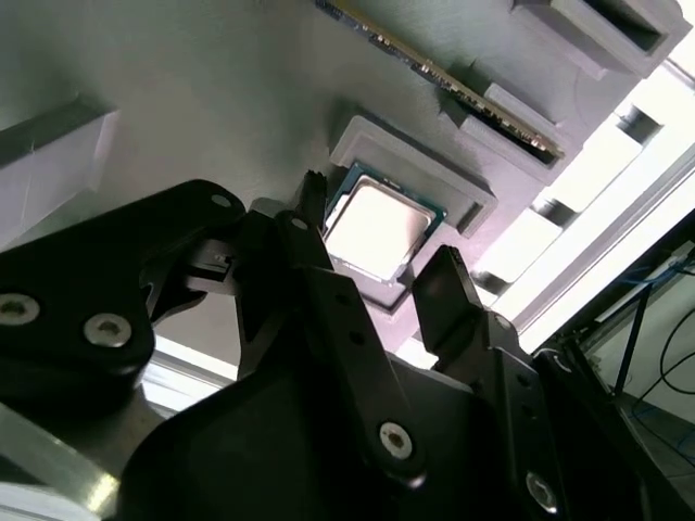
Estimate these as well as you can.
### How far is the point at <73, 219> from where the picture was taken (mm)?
165 mm

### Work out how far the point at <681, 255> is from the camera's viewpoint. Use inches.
34.4 in

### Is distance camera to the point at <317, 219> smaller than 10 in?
yes

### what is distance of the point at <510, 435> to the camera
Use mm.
76 mm

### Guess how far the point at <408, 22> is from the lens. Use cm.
12.8 cm

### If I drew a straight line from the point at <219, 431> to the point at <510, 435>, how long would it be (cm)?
5.0 cm

